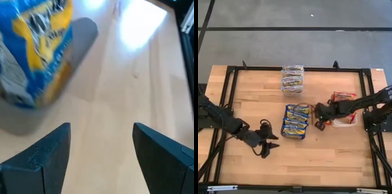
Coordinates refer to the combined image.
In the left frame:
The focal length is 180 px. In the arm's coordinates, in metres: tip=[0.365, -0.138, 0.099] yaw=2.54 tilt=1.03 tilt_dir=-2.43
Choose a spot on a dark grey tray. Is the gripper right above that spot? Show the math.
Dark grey tray: pixel (13, 116)
Going straight down, the gripper lands at: (58, 168)
Offset right in the image ~ -0.057 m
Offset up in the image ~ 0.049 m
Image right, in the arm's axes = (cos(yaw), sin(yaw)) = (cos(2.54), sin(2.54)) = (-0.824, 0.566)
Image up, in the arm's axes = (-sin(yaw), cos(yaw)) = (-0.566, -0.824)
Move = offset right * image right + offset up * image up = -0.057 * (-0.824, 0.566) + 0.049 * (-0.566, -0.824) = (0.019, -0.073) m
Target = tip + move = (0.365, -0.138) + (0.019, -0.073) = (0.384, -0.211) m
Length of the move = sqrt(0.019**2 + (-0.073)**2) = 0.075 m
Lined up (within 0.02 m)? 0.075 >= 0.02, so no
